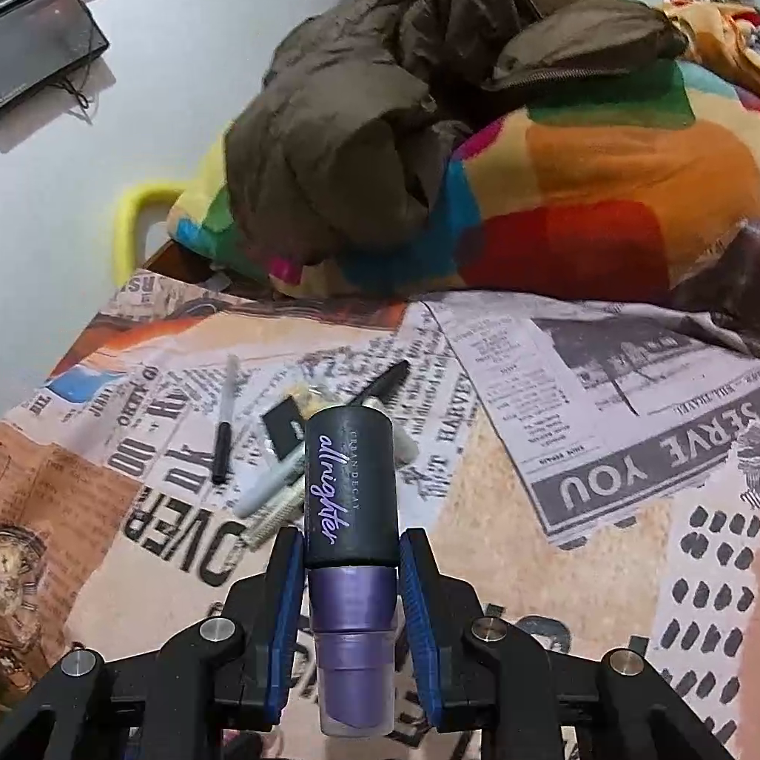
[request] If the robot picked up the brown jacket at column 396, row 105 and carried it to the black cap at column 351, row 556, would that object end up farther from the camera or closer to it than where it started?
[reply] closer
[request] To get the black cap at column 351, row 556 onto the brown jacket at column 396, row 105, is the required image direction down or up?
[reply] up
[request] Estimate the width of the black cap at column 351, row 556: is it above 12 mm? Answer yes or no.
[reply] yes
